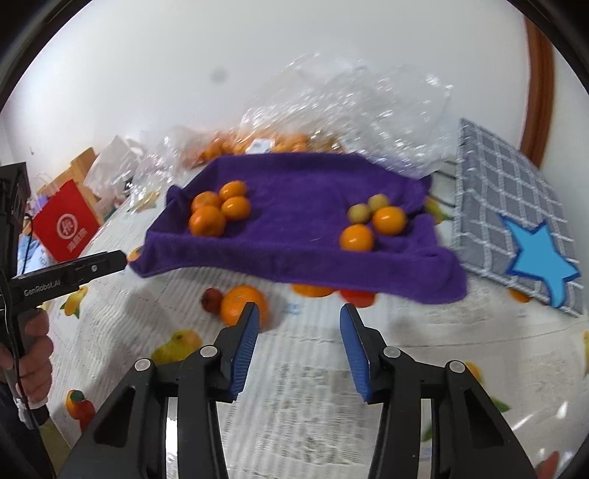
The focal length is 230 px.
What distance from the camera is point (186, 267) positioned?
0.247 meters

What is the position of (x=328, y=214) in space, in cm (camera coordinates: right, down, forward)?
(3.6, -4.5, 27.5)

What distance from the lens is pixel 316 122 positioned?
0.396 m

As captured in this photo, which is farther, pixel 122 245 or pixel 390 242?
pixel 122 245

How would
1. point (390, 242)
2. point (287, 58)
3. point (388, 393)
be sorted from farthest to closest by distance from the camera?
point (287, 58) → point (390, 242) → point (388, 393)

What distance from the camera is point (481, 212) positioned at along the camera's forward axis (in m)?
0.230

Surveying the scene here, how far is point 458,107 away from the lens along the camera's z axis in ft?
1.109

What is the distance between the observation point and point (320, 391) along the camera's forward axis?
0.477 feet

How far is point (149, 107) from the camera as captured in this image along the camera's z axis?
1.551 feet

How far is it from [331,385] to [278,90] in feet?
1.611

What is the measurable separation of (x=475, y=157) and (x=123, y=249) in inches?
22.72

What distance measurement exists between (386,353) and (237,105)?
579 mm

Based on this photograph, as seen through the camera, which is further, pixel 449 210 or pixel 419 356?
pixel 449 210

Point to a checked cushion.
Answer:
(508, 206)

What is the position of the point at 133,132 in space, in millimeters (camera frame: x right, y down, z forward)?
(-566, -406, 540)

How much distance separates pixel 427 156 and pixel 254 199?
0.864 feet

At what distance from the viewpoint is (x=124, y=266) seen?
164 millimetres

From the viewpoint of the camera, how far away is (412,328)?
171mm
